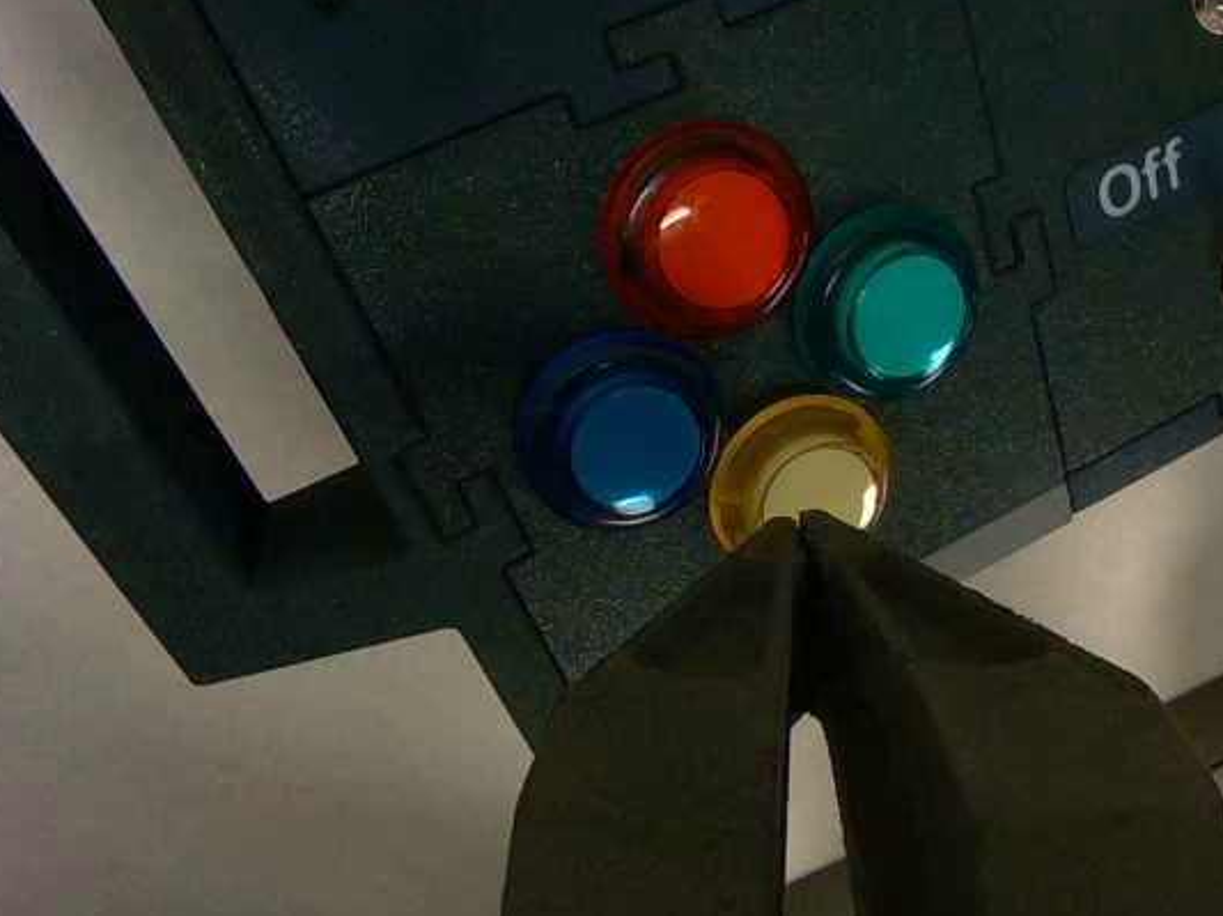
If y increases upward from the bottom of the image, is the y of the yellow button seen at (806, 458) minus the y of the teal-green button seen at (902, 297) positive or negative? Answer in JSON.

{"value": "negative"}

With a horizontal ruler's zero at the left edge of the photo, which has the larger reading, the teal-green button seen at (902, 297) or the red button seen at (705, 212)? Answer in JSON.

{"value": "the teal-green button"}

Which direction, right or left, would the teal-green button seen at (902, 297) need to go to end up on the other side of the red button seen at (705, 212) as seen by the camera? Answer in JSON.

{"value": "left"}

If you swept your eyes down from the top edge of the picture, which of the yellow button seen at (806, 458) or the red button seen at (705, 212) would you come to first? Answer in JSON.

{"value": "the red button"}

